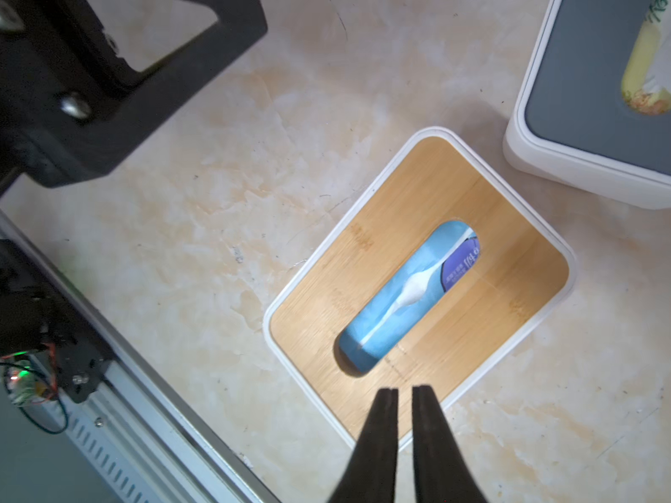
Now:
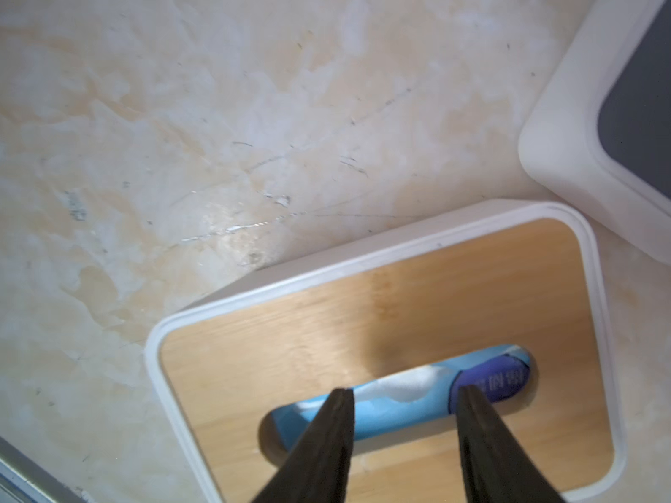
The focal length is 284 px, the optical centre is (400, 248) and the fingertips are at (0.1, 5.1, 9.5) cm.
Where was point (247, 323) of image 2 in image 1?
[303, 291]
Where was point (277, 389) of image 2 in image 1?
[333, 323]
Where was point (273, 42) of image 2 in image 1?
[336, 132]
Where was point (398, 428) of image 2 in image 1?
[418, 321]
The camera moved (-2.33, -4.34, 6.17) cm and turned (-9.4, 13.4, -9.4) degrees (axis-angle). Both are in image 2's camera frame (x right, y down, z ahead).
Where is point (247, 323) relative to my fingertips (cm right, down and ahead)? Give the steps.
Match in image 1: (303, 291)
Lens distortion: small
Corrected for the turn = (303, 291) rotated by (9.4, -13.4, 9.4) degrees = (219, 222)
Parallax in y = 222 − 323 = -101 px
Pixels from centre = 222 − 248 = -26 px
Depth = (focal length × move down − pixels from centre × move ahead) ÷ parallax = (284 × (-4.34) − (-26) × 6.17) ÷ (-101) = (-1232.56 − (-160.42)) ÷ (-101) = -1072.14 ÷ (-101) = 10.6 cm
Right of the camera ≈ -5.7 cm
Down from the camera ≈ 2.6 cm
Offset = (right, down, depth) − fingertips = (-5.7, 2.6, 10.6) − (0.1, 5.1, 9.5) = (-5.8, -2.5, 1.1) cm
If I closed now, would that point be between the fingertips? no
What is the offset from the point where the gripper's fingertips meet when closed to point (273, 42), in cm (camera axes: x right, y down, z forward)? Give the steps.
Match in image 1: (336, 132)
Lens distortion: small
Corrected for the turn = (336, 132) rotated by (9.4, -13.4, 9.4) degrees = (280, 44)
Parallax in x = 280 − 273 = 7 px, too small to triangulate
Depth by eye ≈ 14.8 cm
Right of the camera ≈ -6.6 cm
Down from the camera ≈ -10.0 cm
Offset = (right, down, depth) − fingertips = (-6.6, -10.0, 14.8) − (0.1, 5.1, 9.5) = (-6.7, -15.1, 5.3) cm
If I closed now, would that point be between the fingertips? no
